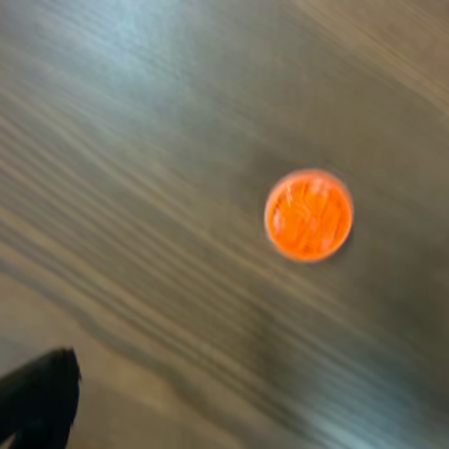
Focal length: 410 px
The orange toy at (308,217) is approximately 5.1 cm in width.
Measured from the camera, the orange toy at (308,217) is 23.6 cm away.
